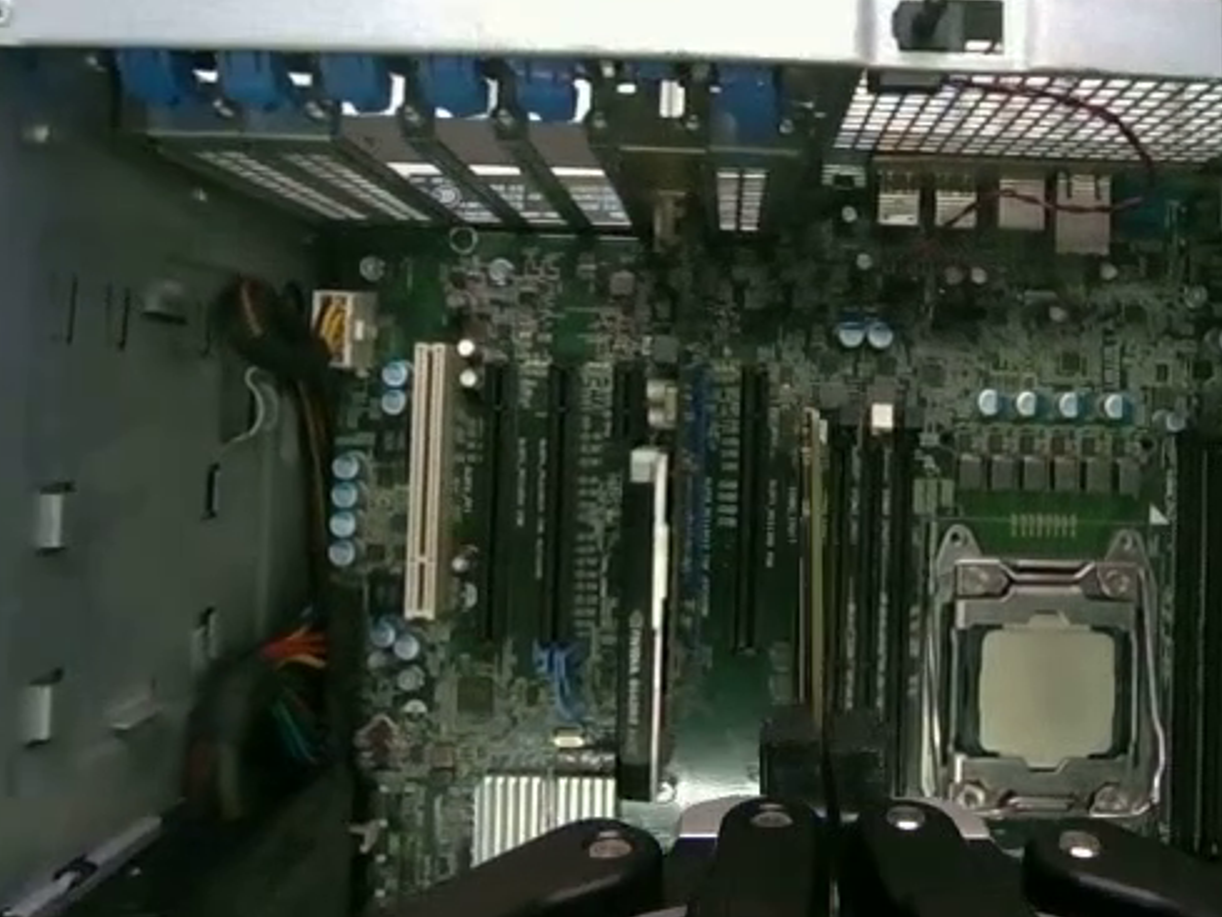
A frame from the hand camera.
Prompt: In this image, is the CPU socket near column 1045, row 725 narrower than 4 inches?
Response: Yes

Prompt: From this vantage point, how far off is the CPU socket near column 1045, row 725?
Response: Around 12.4 inches

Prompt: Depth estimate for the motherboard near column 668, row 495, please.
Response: Around 9.9 inches

